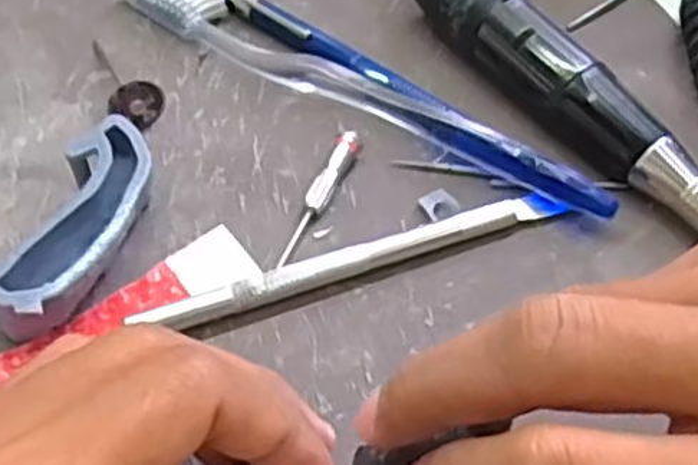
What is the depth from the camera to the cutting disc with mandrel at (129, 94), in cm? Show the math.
Edge pixels: (92, 46), (165, 100)
True size across the view: about 3.0 cm
Size in the image = sqrt((165 - 92)^2 + (100 - 46)^2) = 91 px
Focal length: about 880 px
Depth = focal length * true size / size in the image = 880 * 3.0 / 91 = 29.0 cm
